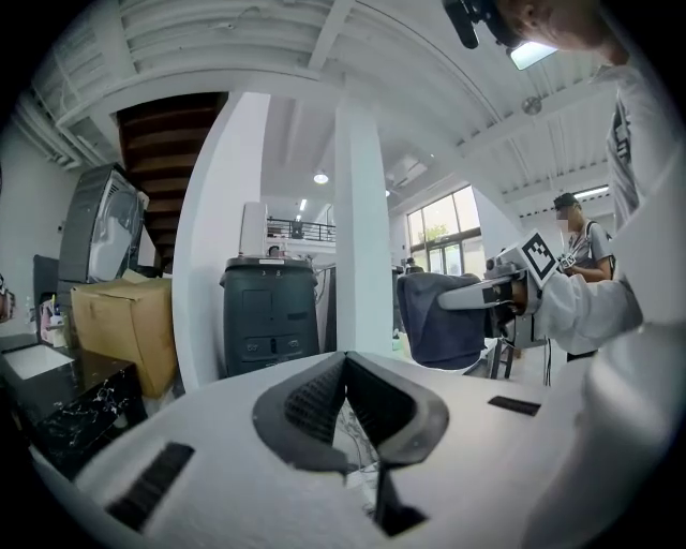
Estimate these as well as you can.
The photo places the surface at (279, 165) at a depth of 401.6 centimetres.
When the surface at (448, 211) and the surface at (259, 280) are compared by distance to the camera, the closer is the surface at (259, 280).
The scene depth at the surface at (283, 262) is 81.5 centimetres.
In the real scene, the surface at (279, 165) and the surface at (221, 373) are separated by 508.7 centimetres, point to point.
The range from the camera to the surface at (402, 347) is 86.5 centimetres.
